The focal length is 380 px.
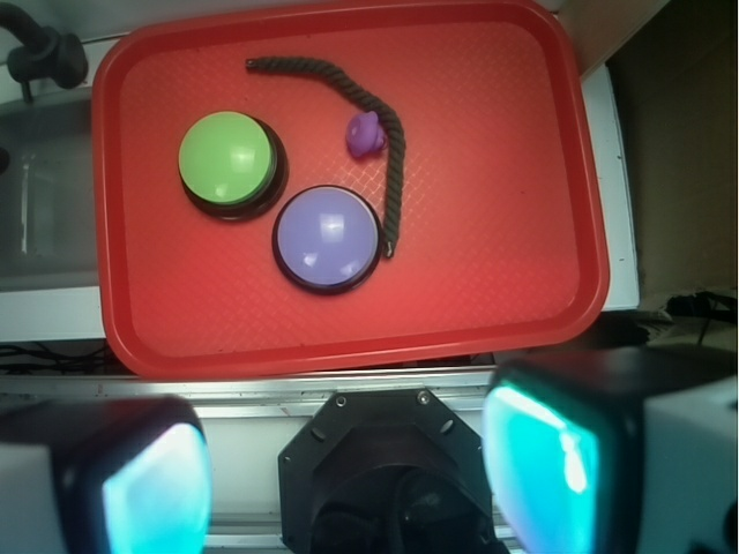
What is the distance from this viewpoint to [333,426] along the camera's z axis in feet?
0.888

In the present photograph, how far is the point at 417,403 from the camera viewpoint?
276 mm

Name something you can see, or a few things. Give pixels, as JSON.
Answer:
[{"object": "purple knob", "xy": [365, 134]}, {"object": "purple button", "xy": [328, 238]}, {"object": "red tray", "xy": [484, 278]}]

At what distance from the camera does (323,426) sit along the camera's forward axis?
0.889 feet
